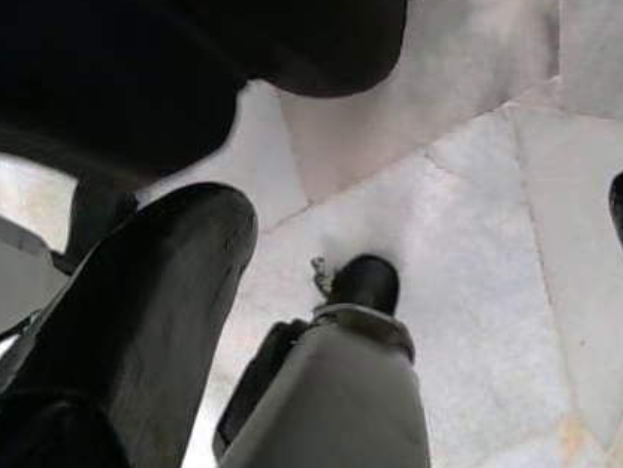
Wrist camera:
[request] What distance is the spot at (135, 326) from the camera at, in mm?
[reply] ~67 millimeters
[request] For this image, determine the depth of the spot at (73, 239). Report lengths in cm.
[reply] ~59.6 centimeters
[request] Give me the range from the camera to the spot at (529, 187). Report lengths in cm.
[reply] ~59.2 centimeters
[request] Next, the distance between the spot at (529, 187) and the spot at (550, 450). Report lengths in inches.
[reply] ~10.7 inches
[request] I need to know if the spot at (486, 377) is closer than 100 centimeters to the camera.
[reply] Yes
